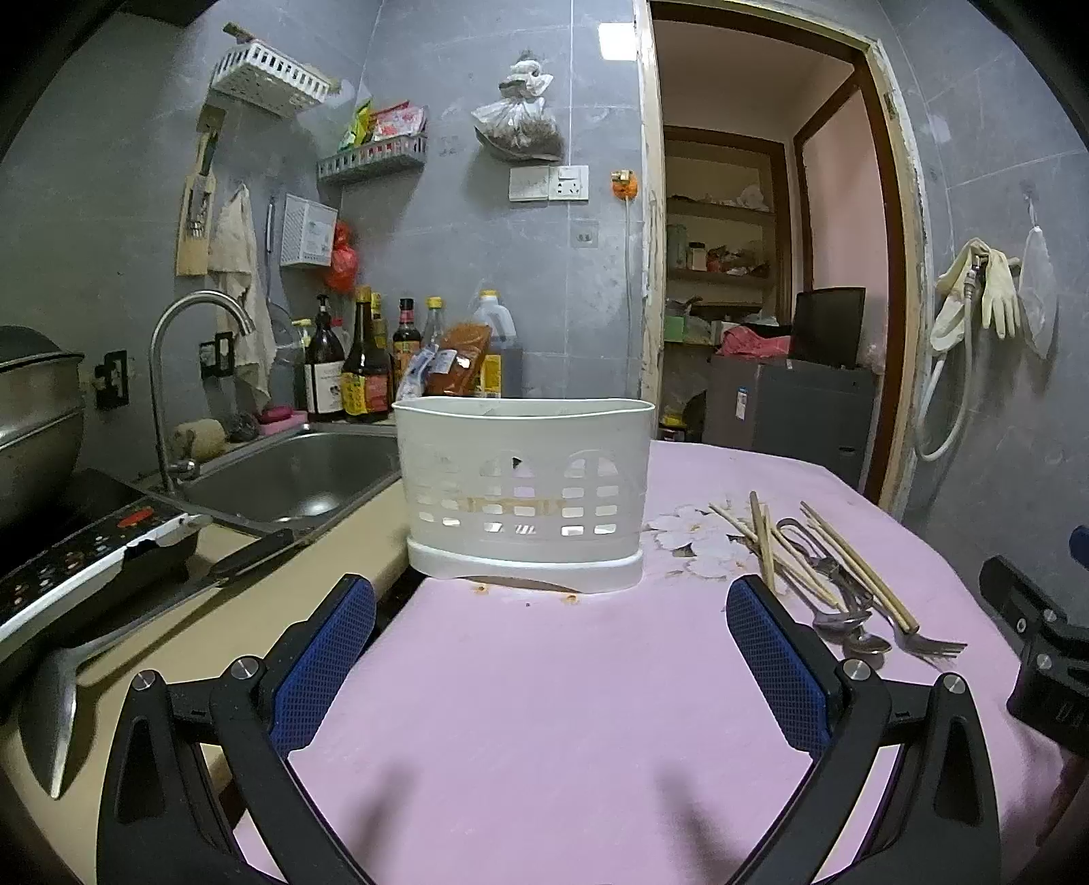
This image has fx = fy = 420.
The white slotted utensil holder is at a depth of 27 centimeters.
The white slotted utensil holder is roughly 17 centimeters across.
Of the steel sink and the pink tablecloth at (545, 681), the one nearer the lens is the pink tablecloth.
